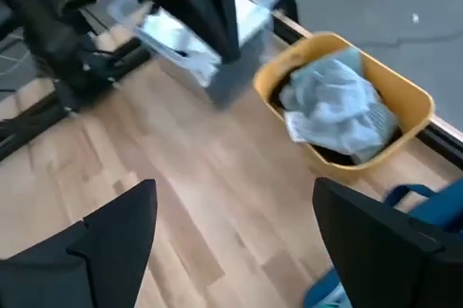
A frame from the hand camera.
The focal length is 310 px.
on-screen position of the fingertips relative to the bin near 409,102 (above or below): below
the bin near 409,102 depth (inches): 15.3
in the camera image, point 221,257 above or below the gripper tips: below
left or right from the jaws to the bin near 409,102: right
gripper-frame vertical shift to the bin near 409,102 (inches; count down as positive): 1.5
